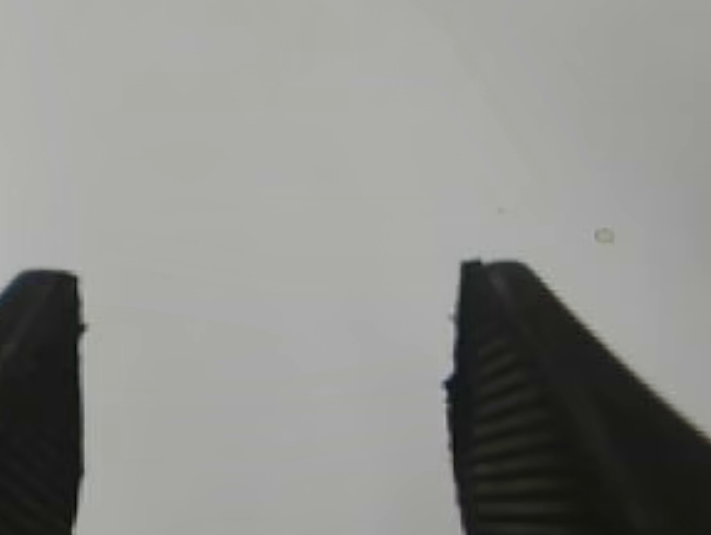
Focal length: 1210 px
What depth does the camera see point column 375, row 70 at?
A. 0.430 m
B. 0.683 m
A.
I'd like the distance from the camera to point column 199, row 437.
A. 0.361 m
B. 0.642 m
A.
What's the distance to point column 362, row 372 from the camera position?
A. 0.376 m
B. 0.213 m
A.
